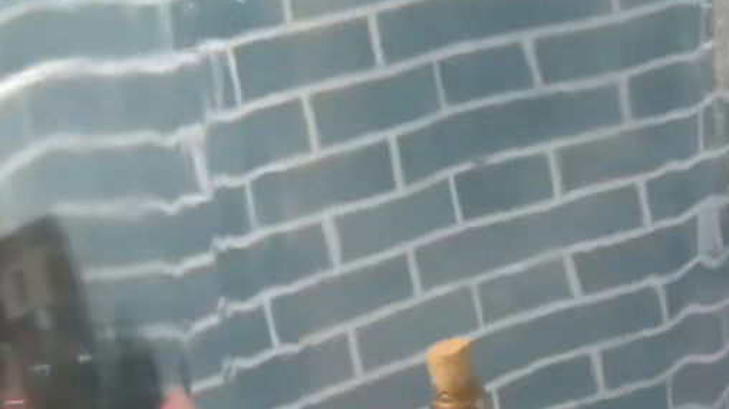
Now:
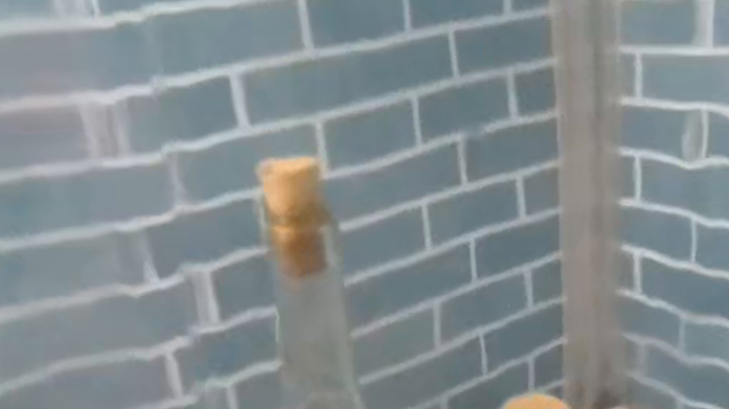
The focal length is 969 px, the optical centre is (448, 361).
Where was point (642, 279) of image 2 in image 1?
out of view
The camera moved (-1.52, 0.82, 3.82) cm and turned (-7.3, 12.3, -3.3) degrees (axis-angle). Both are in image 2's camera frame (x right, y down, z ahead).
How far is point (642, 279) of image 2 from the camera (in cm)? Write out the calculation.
In image 1: out of view, so can't triangulate
Depth by eye ~ 67.8 cm
